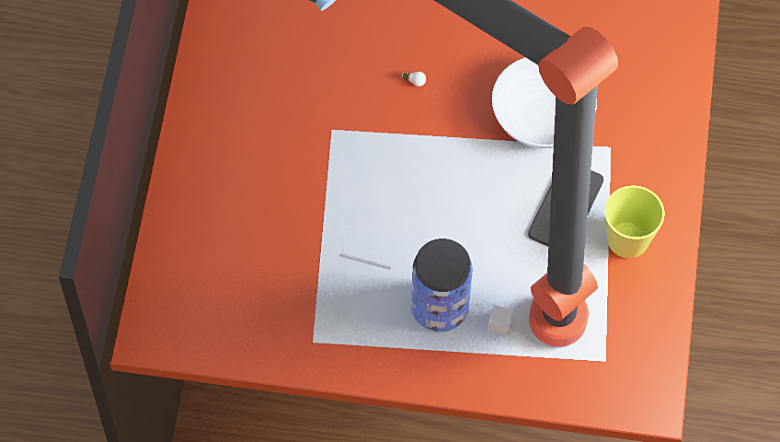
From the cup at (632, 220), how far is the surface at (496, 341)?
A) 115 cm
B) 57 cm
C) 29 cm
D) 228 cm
C

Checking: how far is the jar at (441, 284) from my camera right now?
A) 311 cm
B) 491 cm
A

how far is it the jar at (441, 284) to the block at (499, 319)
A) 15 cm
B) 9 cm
A

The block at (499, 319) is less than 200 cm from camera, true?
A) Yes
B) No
B

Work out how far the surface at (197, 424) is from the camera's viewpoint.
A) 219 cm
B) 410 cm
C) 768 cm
B

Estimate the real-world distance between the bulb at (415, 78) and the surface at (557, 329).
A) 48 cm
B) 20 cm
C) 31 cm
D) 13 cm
A

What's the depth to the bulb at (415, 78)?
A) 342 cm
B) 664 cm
A

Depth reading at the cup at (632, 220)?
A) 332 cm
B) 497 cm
A

